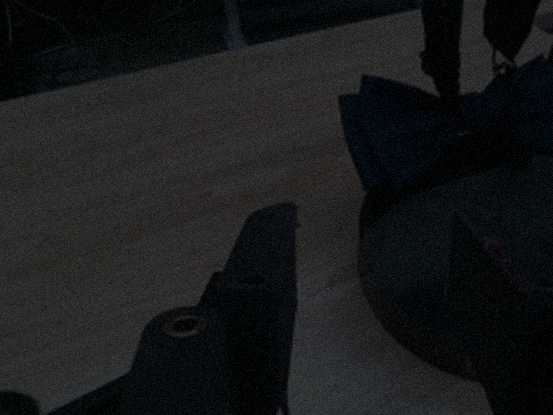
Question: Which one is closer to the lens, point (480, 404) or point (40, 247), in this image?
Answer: point (480, 404)

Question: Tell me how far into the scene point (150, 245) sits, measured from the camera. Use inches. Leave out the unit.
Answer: 12.4

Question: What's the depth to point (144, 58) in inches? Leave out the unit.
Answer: 66.6

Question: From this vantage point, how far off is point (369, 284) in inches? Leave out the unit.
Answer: 10.2

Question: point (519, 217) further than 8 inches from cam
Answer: Yes.

